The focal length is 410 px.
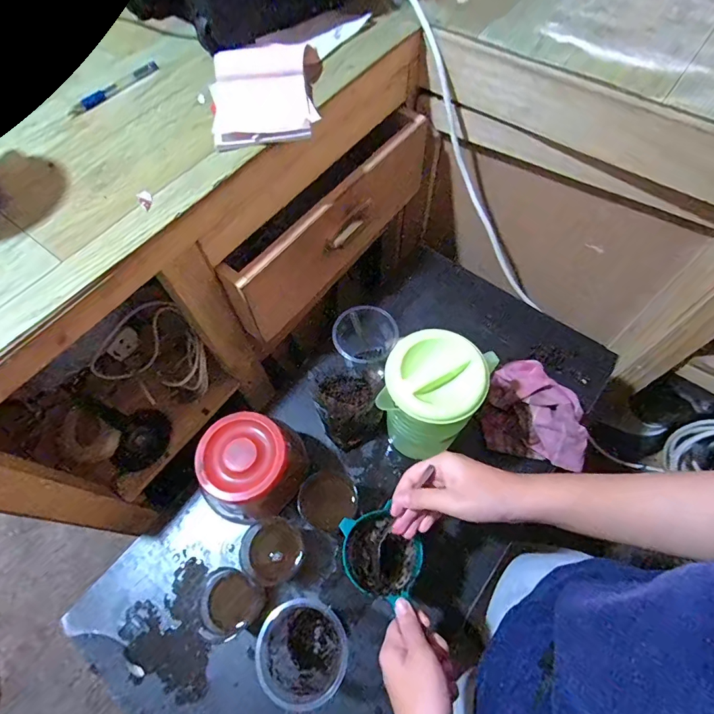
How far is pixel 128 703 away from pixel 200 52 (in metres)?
0.831

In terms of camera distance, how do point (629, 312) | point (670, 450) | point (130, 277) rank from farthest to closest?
point (670, 450)
point (629, 312)
point (130, 277)

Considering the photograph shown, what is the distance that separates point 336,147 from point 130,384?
1.557 ft

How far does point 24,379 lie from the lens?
37.3cm

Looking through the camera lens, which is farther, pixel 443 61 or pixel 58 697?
pixel 58 697

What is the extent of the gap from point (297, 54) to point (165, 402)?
0.522 m

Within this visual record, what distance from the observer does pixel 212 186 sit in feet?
1.428

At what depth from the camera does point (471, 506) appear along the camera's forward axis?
36.5cm

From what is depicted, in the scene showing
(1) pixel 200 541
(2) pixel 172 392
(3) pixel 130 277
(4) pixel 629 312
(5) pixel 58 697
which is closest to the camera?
(3) pixel 130 277

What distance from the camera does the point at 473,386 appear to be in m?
0.436

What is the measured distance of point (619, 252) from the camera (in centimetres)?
66.3

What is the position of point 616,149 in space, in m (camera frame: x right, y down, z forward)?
(0.337, -0.270, 0.534)

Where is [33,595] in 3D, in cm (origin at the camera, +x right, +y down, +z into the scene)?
(-93.0, 68.4, 118.1)

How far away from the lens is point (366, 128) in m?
0.597

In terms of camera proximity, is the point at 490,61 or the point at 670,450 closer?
the point at 490,61

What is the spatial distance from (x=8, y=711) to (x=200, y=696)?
1.061 m

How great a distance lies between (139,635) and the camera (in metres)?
0.514

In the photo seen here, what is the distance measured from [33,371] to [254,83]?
0.413 meters

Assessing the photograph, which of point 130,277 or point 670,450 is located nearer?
point 130,277

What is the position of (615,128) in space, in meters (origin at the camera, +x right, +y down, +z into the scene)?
(0.322, -0.285, 0.511)

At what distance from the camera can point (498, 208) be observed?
0.729 metres

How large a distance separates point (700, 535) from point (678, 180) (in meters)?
0.433

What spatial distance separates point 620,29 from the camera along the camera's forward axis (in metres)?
0.551
